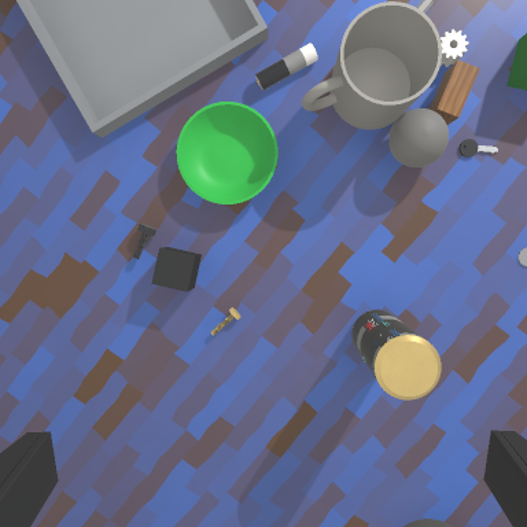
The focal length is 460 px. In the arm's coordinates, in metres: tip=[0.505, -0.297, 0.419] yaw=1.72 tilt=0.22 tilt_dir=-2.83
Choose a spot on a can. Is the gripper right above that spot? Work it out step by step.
Can: pixel (397, 354)
Where the gripper would land: (282, 286)
Gap right in the picture: about 0.092 m
Gap up in the picture: about -0.040 m
Picture right, in the arm's axes = (cos(yaw), sin(yaw)) = (cos(1.72), sin(1.72)) = (-0.149, 0.989)
Picture up, in the arm's axes = (-sin(yaw), cos(yaw)) = (-0.989, -0.149)
Move = gap right * picture right + gap up * picture up = 0.092 * (-0.149, 0.989) + (-0.040) * (-0.989, -0.149) = (0.026, 0.097) m
Target = tip + move = (0.505, -0.297) + (0.026, 0.097) = (0.531, -0.200) m
Distance to move = sqrt(0.026^2 + 0.097^2) = 0.100 m
Lined up (within 0.02 m)? 0.100 >= 0.02, so no
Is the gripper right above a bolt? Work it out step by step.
Bolt: pixel (227, 320)
Where the gripper would land: (282, 286)
Gap right in the picture: about -0.059 m
Gap up in the picture: about -0.037 m
Picture right, in the arm's axes = (cos(yaw), sin(yaw)) = (cos(1.72), sin(1.72)) = (-0.149, 0.989)
Picture up, in the arm's axes = (-sin(yaw), cos(yaw)) = (-0.989, -0.149)
Move = gap right * picture right + gap up * picture up = -0.059 * (-0.149, 0.989) + (-0.037) * (-0.989, -0.149) = (0.045, -0.053) m
Target = tip + move = (0.505, -0.297) + (0.045, -0.053) = (0.550, -0.350) m
Distance to move = sqrt(0.045^2 + (-0.053)^2) = 0.070 m
Lined up (within 0.02 m)? 0.070 >= 0.02, so no
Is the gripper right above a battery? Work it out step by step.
Battery: pixel (286, 66)
Where the gripper would land: (282, 286)
Gap right in the picture: about 0.005 m
Gap up in the picture: about 0.226 m
Picture right, in the arm's axes = (cos(yaw), sin(yaw)) = (cos(1.72), sin(1.72)) = (-0.149, 0.989)
Picture up, in the arm's axes = (-sin(yaw), cos(yaw)) = (-0.989, -0.149)
Move = gap right * picture right + gap up * picture up = 0.005 * (-0.149, 0.989) + 0.226 * (-0.989, -0.149) = (-0.224, -0.029) m
Target = tip + move = (0.505, -0.297) + (-0.224, -0.029) = (0.281, -0.326) m
Distance to move = sqrt((-0.224)^2 + (-0.029)^2) = 0.226 m
Lined up (within 0.02 m)? 0.226 >= 0.02, so no
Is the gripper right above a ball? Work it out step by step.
Ball: pixel (419, 137)
Where the gripper would land: (282, 286)
Gap right in the picture: about 0.129 m
Gap up in the picture: about 0.145 m
Picture right, in the arm's axes = (cos(yaw), sin(yaw)) = (cos(1.72), sin(1.72)) = (-0.149, 0.989)
Picture up, in the arm's axes = (-sin(yaw), cos(yaw)) = (-0.989, -0.149)
Move = gap right * picture right + gap up * picture up = 0.129 * (-0.149, 0.989) + 0.145 * (-0.989, -0.149) = (-0.163, 0.106) m
Target = tip + move = (0.505, -0.297) + (-0.163, 0.106) = (0.342, -0.191) m
Distance to move = sqrt((-0.163)^2 + 0.106^2) = 0.194 m
Lined up (within 0.02 m)? 0.194 >= 0.02, so no
